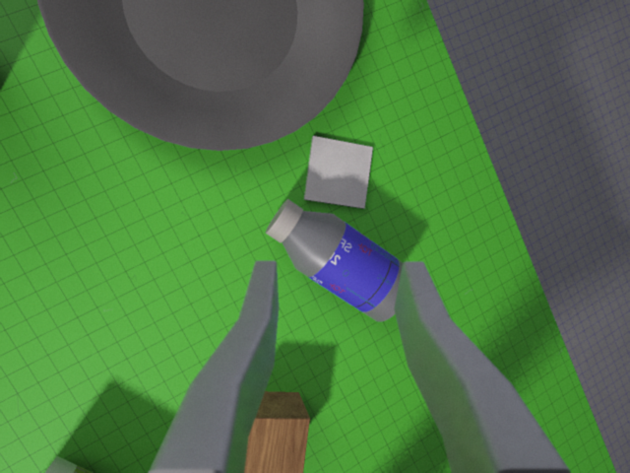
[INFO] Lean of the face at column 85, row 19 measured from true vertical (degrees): 64°
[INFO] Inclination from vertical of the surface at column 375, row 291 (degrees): 73°
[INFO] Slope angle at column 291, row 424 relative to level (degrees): 1°
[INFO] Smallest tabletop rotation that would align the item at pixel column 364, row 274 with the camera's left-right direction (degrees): 34°
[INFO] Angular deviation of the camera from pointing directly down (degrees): 13°
